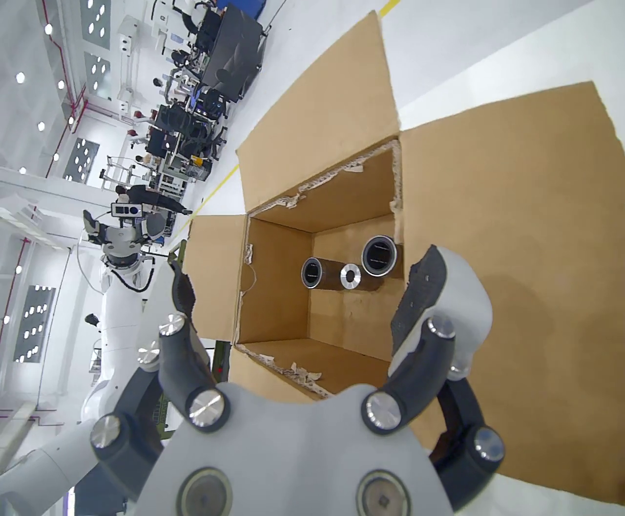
Is the point at column 116, row 41 nearer to the camera than the point at column 203, row 262, or the other way round?
=> The point at column 203, row 262.
Please compute the straight-line distance between the point at column 107, row 13 and the point at column 203, row 262. Roughly is fine. Spell it out.
=> Six hundred seventy-nine centimetres.
What is the direct line distance between the point at column 116, row 41 and the point at column 81, row 386? Roughly is fine. Spell it out.
=> Seven hundred eighteen centimetres.
